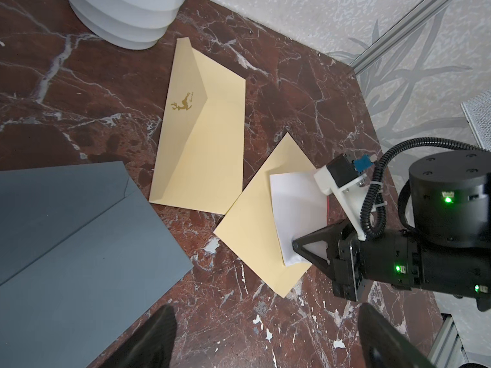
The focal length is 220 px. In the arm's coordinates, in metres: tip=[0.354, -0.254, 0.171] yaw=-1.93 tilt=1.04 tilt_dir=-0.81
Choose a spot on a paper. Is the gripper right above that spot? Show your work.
Paper: pixel (246, 230)
Spot straight below the gripper: (170, 304)
Gap right in the picture ≈ 0.080 m
Gap up in the picture ≈ 0.081 m
Picture right, in the arm's axes = (cos(yaw), sin(yaw)) = (cos(-1.93), sin(-1.93)) = (-0.352, -0.936)
Picture up, in the arm's axes = (-sin(yaw), cos(yaw)) = (0.936, -0.352)
Move = gap right · picture right + gap up · picture up = 0.080 · (-0.352, -0.936) + 0.081 · (0.936, -0.352) = (0.048, -0.103) m
New position = tip + move = (0.354, -0.254) + (0.048, -0.103) = (0.402, -0.357) m
Distance to move = √(0.048² + (-0.103)²) = 0.114 m
Lined up (within 0.02 m)? 0.114 ≥ 0.02, so no
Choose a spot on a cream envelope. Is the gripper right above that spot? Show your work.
Cream envelope: pixel (198, 166)
Spot straight below the gripper: (170, 304)
Gap right in the picture ≈ 0.007 m
Gap up in the picture ≈ 0.145 m
Picture right, in the arm's axes = (cos(yaw), sin(yaw)) = (cos(-1.93), sin(-1.93)) = (-0.352, -0.936)
Picture up, in the arm's axes = (-sin(yaw), cos(yaw)) = (0.936, -0.352)
Move = gap right · picture right + gap up · picture up = 0.007 · (-0.352, -0.936) + 0.145 · (0.936, -0.352) = (0.133, -0.058) m
New position = tip + move = (0.354, -0.254) + (0.133, -0.058) = (0.487, -0.312) m
Distance to move = √(0.133² + (-0.058)²) = 0.145 m
Lined up (within 0.02 m)? 0.145 ≥ 0.02, so no
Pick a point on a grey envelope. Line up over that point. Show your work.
Grey envelope: pixel (71, 256)
Spot straight below the gripper: (170, 304)
Gap right in the picture ≈ -0.085 m
Gap up in the picture ≈ 0.035 m
Picture right, in the arm's axes = (cos(yaw), sin(yaw)) = (cos(-1.93), sin(-1.93)) = (-0.352, -0.936)
Picture up, in the arm's axes = (-sin(yaw), cos(yaw)) = (0.936, -0.352)
Move = gap right · picture right + gap up · picture up = -0.085 · (-0.352, -0.936) + 0.035 · (0.936, -0.352) = (0.063, 0.067) m
New position = tip + move = (0.354, -0.254) + (0.063, 0.067) = (0.417, -0.187) m
Distance to move = √(0.063² + 0.067²) = 0.092 m
Lined up before the move (within 0.02 m)? 0.092 ≥ 0.02, so no
